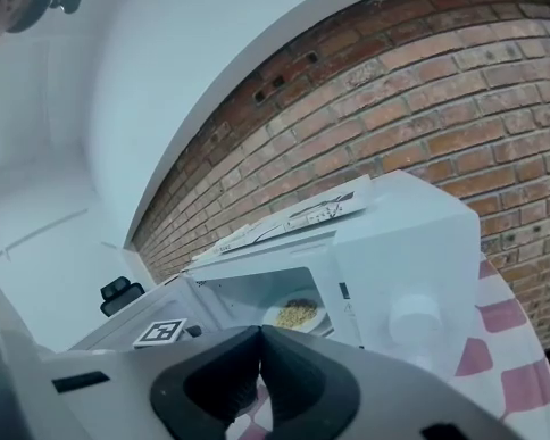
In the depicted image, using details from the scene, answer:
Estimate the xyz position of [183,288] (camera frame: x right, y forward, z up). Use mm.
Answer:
(-196, 320, -142)

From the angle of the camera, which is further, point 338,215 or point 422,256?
point 338,215

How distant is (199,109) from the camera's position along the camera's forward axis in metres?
0.495

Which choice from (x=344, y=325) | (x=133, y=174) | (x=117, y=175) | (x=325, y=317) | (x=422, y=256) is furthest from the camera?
(x=117, y=175)

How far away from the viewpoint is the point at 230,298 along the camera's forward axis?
1.351 feet

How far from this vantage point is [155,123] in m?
0.574

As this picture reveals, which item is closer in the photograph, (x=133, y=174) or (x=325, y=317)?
(x=325, y=317)

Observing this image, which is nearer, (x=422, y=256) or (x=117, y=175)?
(x=422, y=256)

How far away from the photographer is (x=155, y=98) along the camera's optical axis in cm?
52.8

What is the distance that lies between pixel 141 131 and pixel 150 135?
10.2cm

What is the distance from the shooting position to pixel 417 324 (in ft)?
0.281

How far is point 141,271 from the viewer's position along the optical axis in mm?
1859

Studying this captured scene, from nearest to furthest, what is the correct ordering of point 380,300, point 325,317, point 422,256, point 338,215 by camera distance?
point 422,256, point 380,300, point 338,215, point 325,317

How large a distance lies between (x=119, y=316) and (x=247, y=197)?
54.4cm

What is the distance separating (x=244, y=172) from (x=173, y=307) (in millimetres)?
497

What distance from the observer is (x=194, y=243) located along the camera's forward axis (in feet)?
3.221

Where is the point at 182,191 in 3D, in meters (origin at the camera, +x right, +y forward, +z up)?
(-0.499, 0.865, 0.164)

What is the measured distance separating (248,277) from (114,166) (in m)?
1.345

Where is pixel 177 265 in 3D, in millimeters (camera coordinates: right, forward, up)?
(-791, 1242, -356)

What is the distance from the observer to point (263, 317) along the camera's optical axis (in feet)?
1.269

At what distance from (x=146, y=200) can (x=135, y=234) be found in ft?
3.518

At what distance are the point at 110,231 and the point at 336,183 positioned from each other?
2635 mm

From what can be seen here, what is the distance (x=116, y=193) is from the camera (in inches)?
44.56
